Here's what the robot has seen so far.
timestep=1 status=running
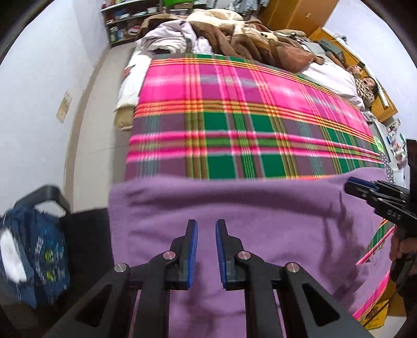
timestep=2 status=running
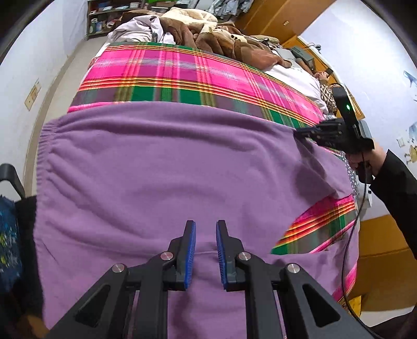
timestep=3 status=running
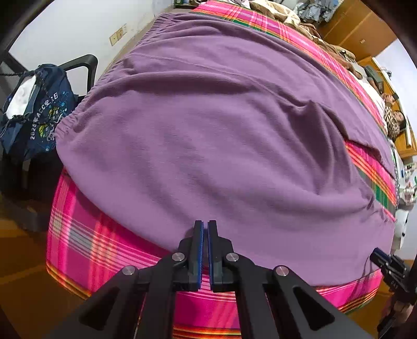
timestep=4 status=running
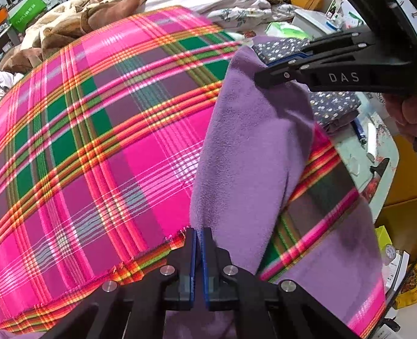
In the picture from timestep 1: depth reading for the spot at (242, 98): 23.6 centimetres
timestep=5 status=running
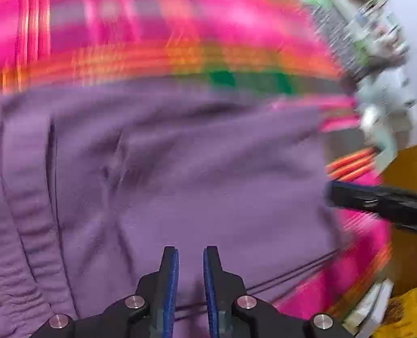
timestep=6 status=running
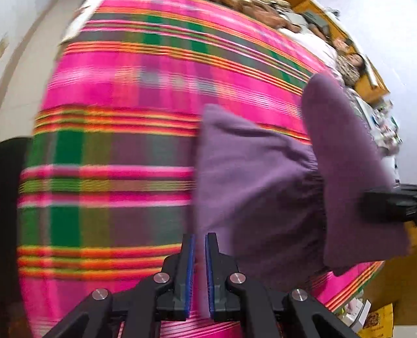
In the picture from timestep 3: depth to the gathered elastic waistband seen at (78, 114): 12.5 centimetres
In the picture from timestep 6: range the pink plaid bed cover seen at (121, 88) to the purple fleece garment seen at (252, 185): 18.1 centimetres
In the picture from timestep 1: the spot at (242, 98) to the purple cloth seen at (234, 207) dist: 17.9 centimetres
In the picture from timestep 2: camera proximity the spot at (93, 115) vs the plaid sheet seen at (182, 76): the spot at (93, 115)
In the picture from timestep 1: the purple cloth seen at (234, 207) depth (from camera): 17.7 centimetres
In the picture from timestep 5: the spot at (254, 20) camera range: 26.1 centimetres
